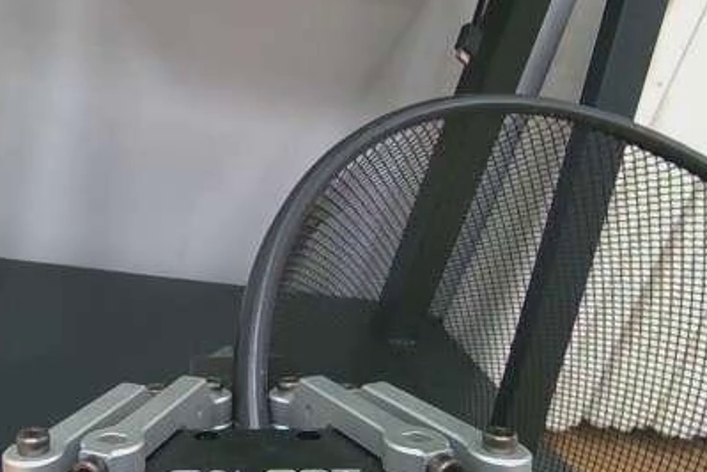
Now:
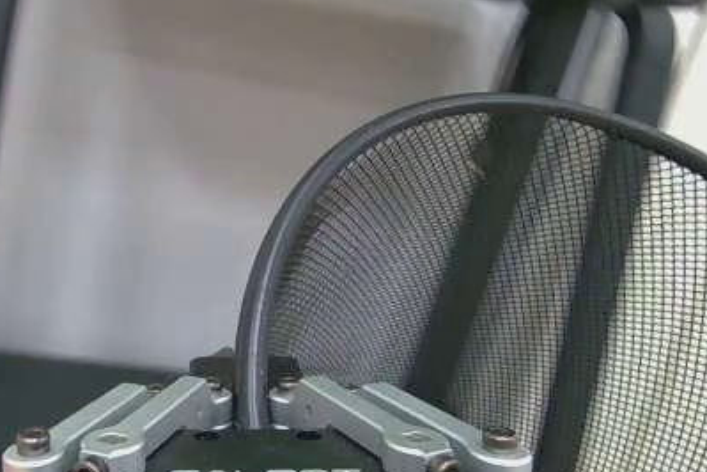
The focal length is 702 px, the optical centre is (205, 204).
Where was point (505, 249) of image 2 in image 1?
[493, 149]
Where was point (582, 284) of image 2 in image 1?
[571, 180]
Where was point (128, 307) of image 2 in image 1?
[101, 212]
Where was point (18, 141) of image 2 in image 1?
out of view
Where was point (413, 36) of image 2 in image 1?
out of view
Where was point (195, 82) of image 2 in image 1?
out of view
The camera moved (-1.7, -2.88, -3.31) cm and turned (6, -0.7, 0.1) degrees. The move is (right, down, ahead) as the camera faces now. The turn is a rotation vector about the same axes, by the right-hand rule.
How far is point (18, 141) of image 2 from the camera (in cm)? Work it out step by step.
Match in image 1: out of view, so can't triangulate
Estimated depth ≈ 73.4 cm
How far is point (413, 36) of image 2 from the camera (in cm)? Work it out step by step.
Match in image 1: out of view, so can't triangulate
Estimated depth ≈ 76.4 cm
